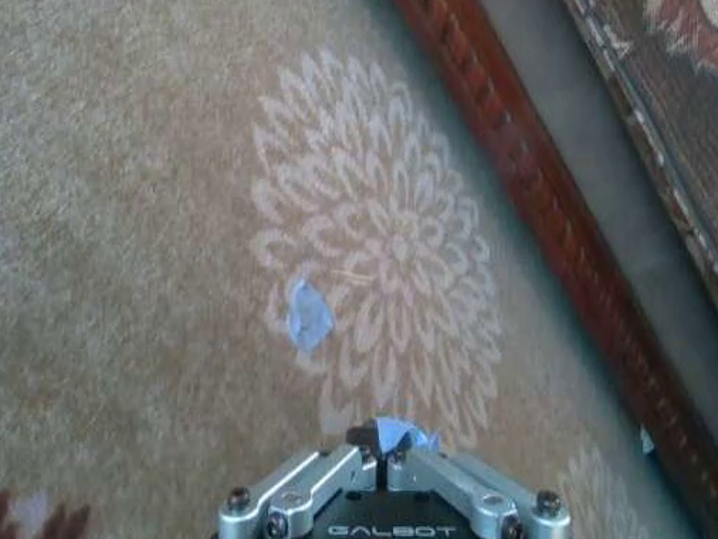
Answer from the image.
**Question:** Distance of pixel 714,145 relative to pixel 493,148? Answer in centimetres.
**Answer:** 25.3

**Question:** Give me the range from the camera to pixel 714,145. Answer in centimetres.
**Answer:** 48.5

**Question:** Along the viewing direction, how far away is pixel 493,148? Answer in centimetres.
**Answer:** 65.8

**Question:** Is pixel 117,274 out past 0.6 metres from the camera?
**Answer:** No.

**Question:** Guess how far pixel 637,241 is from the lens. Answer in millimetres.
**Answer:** 659

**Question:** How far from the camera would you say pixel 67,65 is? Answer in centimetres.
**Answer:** 38.6

